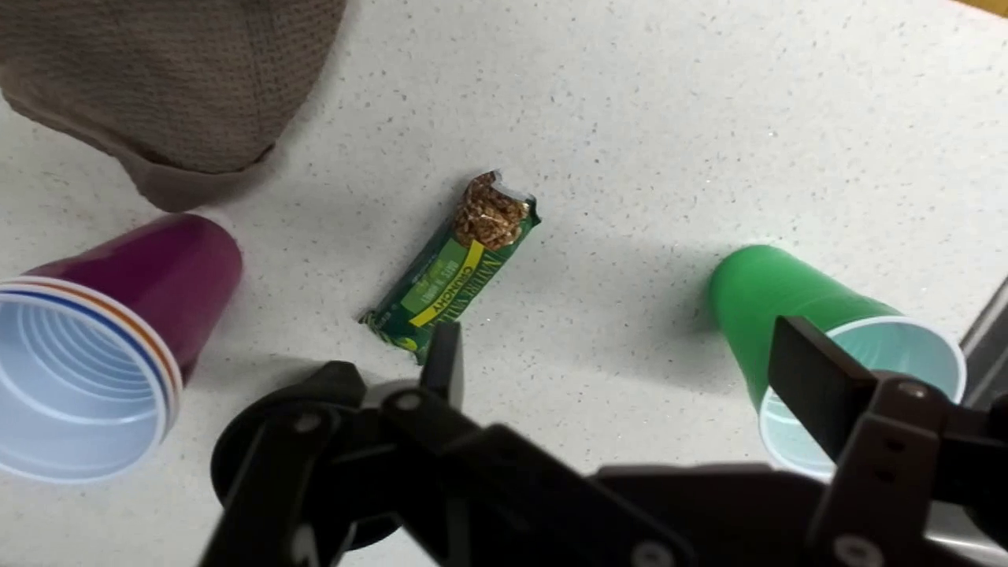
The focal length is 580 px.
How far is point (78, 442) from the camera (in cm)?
25.1
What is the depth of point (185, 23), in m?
0.243
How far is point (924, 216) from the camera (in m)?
0.355
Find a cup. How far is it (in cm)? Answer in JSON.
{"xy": [787, 291], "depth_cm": 30.3}
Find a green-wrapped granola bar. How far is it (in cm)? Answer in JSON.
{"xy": [457, 268], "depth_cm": 32.8}
